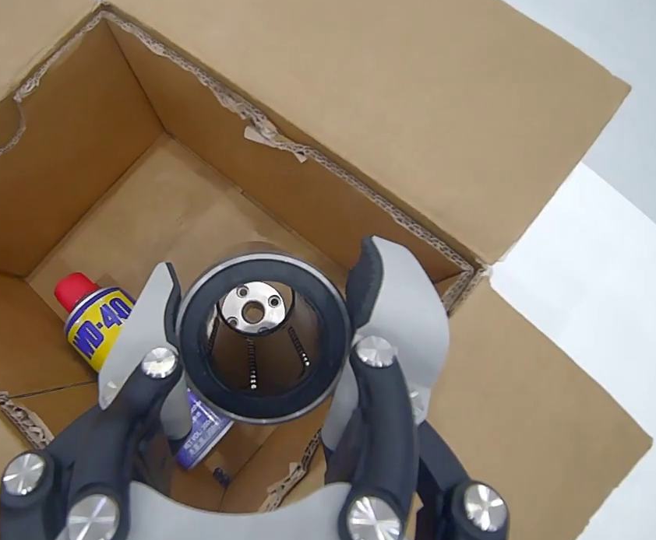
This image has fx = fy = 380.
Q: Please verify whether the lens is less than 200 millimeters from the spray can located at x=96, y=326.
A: No
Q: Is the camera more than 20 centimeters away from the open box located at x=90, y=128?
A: Yes
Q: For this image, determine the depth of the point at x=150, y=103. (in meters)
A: 0.323
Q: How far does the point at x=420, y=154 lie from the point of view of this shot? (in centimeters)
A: 21.6
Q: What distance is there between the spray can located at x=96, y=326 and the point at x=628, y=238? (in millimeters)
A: 515
